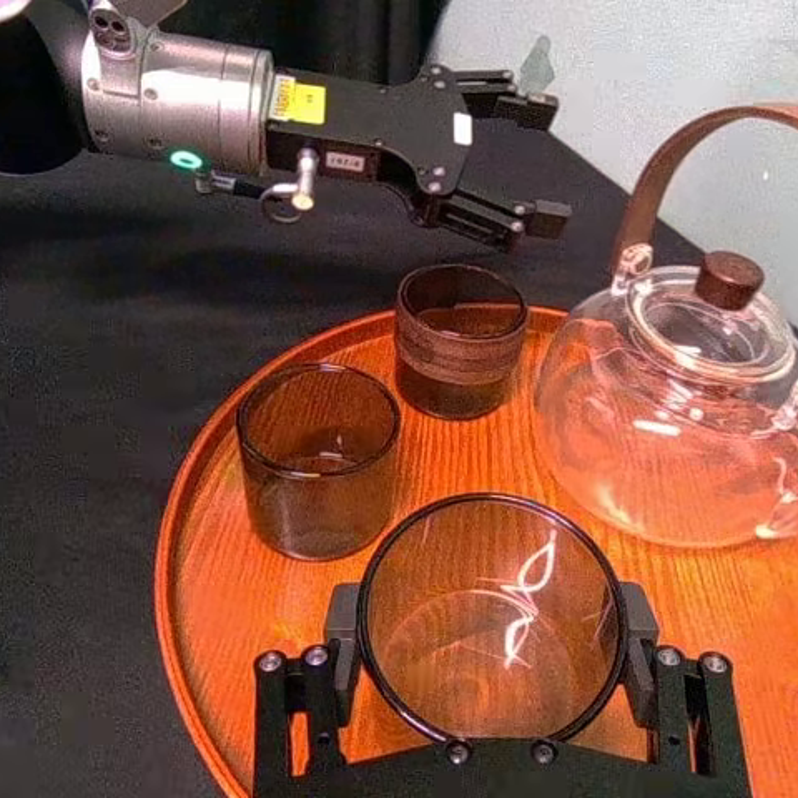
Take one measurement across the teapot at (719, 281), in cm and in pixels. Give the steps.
Physical span: about 18.5 cm
Endpoints: (710, 113), (735, 542)
Span in pixels = sqrt((735 - 710)^2 + (542 - 113)^2) = 430 px
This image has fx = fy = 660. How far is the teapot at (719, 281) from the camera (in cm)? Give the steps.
Distance from the camera = focal length * physical span / span in pixels = 660 * 18.5 / 430 = 28.4 cm
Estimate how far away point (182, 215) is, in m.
0.494
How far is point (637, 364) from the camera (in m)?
0.290
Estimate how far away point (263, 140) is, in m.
0.309
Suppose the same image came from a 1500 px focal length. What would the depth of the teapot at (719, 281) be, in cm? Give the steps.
Distance from the camera = focal length * physical span / span in pixels = 1500 * 18.5 / 430 = 64.5 cm
